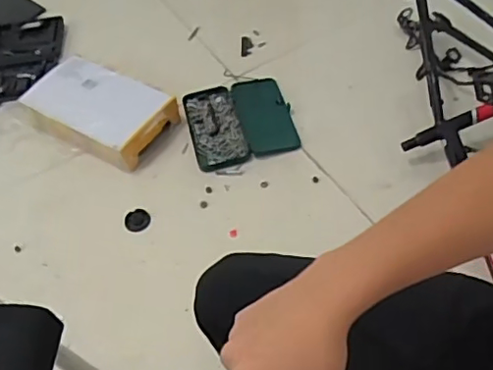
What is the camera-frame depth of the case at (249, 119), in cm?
139.2
